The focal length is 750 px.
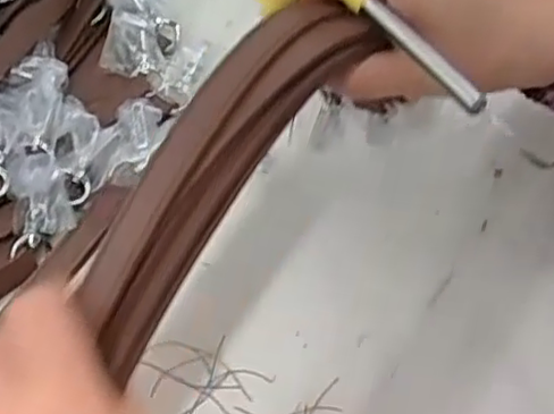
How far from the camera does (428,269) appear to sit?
385 millimetres

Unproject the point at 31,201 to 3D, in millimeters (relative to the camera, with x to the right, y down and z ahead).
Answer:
(-126, -3, 390)

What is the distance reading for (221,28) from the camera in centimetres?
52.4

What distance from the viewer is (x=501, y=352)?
357 mm

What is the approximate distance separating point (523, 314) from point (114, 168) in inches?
9.15

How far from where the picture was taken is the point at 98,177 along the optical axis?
42.3 centimetres

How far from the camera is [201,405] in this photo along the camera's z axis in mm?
352

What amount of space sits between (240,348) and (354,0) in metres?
0.171

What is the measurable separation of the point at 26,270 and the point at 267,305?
128 millimetres

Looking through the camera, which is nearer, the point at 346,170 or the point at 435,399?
the point at 435,399

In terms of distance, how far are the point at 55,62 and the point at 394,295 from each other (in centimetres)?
25.9

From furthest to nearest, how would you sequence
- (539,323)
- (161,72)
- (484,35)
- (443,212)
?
(161,72) → (443,212) → (539,323) → (484,35)

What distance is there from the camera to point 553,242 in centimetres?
38.7

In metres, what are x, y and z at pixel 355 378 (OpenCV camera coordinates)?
(0.037, 0.081, 0.353)

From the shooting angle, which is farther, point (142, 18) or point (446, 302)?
point (142, 18)

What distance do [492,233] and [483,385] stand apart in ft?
0.286

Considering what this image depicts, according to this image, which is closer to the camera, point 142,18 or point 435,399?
point 435,399

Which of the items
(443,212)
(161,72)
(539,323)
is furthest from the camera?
(161,72)

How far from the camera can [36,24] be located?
540mm

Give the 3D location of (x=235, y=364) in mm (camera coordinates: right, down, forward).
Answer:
(-20, 76, 362)

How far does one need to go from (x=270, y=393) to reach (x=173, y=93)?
20.8cm

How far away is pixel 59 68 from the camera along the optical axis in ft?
1.536

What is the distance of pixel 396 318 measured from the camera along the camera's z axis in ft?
1.216
